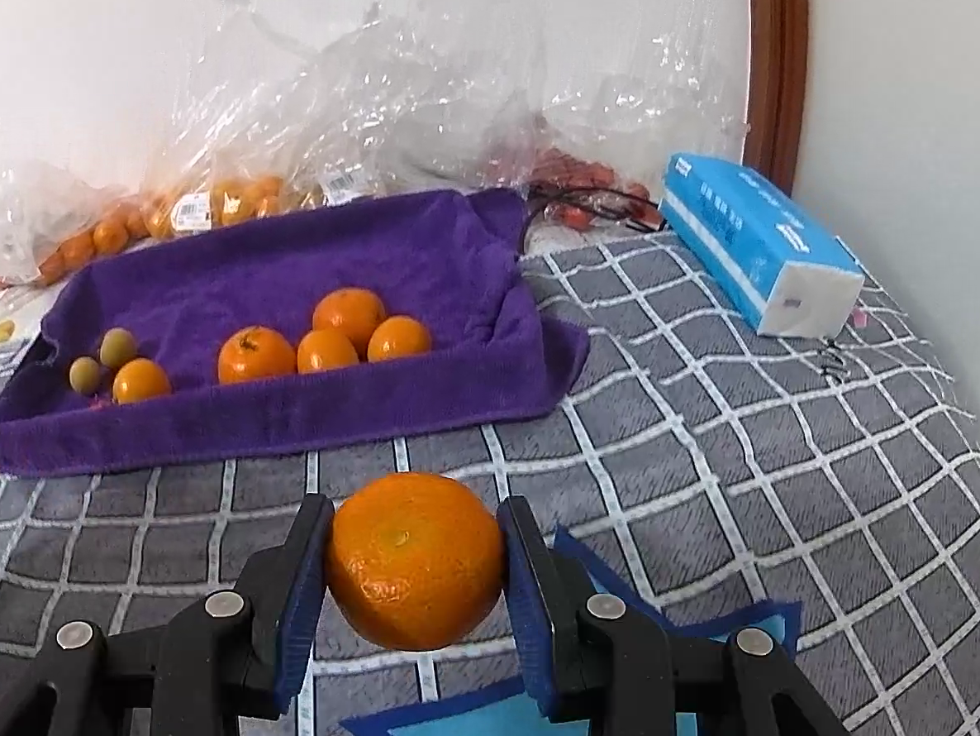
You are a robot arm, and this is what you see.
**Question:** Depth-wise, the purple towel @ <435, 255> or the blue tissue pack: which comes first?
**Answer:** The blue tissue pack

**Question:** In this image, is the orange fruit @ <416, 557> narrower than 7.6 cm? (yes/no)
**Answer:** Yes

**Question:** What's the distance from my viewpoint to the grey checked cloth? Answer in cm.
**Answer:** Around 19.4 cm

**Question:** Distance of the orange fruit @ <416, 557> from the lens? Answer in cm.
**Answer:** Around 9.3 cm

